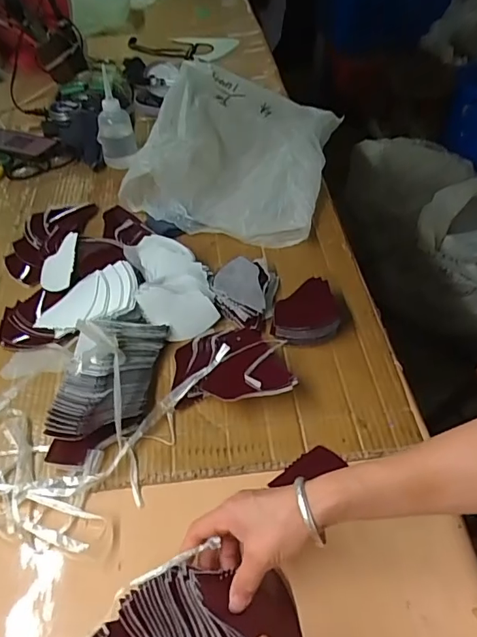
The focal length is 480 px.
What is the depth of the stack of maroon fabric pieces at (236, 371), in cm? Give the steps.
Edges: (172, 386), (290, 371)
Real size: about 14.5 cm
Size in pixels = sqrt((290 - 172)^2 + (386 - 371)^2) = 119 px
Distance = focal length * real size / size in pixels = 480 * 14.5 / 119 = 58.5 cm
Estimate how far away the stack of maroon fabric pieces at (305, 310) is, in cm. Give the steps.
Edges: (273, 313), (340, 313)
Real size: about 8.9 cm
Size in pixels = 340 - 273 = 67 px
Distance = focal length * real size / size in pixels = 480 * 8.9 / 67 = 63.8 cm
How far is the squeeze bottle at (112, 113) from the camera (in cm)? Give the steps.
Edges: (101, 64), (128, 166)
Real size: about 18.7 cm
Size in pixels = sqrt((128 - 101)^2 + (166 - 64)^2) = 106 px
Distance = focal length * real size / size in pixels = 480 * 18.7 / 106 = 84.7 cm
